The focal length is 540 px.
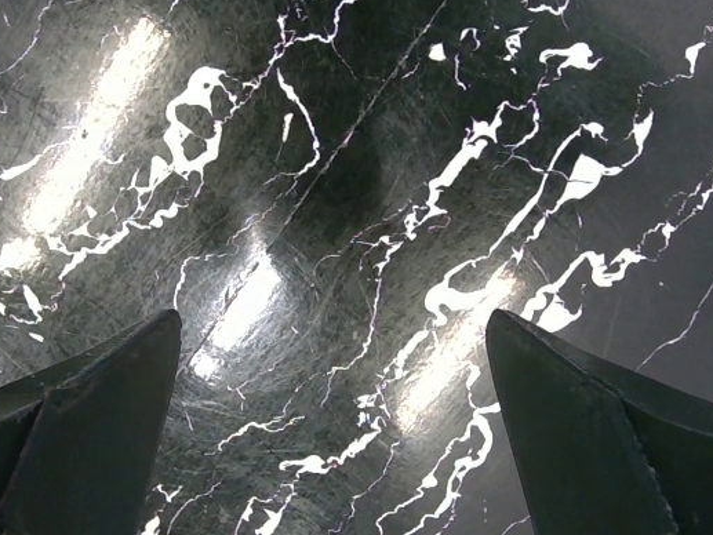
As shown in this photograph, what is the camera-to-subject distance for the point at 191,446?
24.8cm

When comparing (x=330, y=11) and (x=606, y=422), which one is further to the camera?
(x=330, y=11)

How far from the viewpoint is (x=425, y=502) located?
0.266 m

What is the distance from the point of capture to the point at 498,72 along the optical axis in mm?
212

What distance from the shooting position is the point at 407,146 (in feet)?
0.714

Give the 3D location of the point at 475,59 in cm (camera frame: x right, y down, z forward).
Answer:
(4.6, -8.1, 21.0)

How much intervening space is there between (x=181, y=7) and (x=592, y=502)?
0.202 metres

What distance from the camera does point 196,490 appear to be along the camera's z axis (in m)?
0.255

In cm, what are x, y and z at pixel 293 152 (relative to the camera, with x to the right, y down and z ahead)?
(-2.6, -4.6, 21.5)

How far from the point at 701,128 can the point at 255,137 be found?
18.3cm

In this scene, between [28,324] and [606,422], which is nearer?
[606,422]

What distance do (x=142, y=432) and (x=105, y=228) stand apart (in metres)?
0.123

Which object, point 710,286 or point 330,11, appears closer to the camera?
point 330,11

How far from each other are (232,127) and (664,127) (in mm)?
176

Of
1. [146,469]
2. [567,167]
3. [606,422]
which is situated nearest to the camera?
[606,422]

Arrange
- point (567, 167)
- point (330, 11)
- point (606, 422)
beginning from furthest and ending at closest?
point (567, 167) > point (330, 11) > point (606, 422)

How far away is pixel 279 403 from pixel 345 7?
0.554 feet

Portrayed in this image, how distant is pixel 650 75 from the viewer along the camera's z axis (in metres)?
0.217

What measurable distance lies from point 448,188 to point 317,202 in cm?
5.4

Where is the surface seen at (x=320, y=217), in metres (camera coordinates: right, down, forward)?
(-0.015, -0.021, 0.223)

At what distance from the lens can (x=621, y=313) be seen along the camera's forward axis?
0.804 feet

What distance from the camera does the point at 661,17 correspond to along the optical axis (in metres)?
0.211

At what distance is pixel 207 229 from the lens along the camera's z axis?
0.725 ft
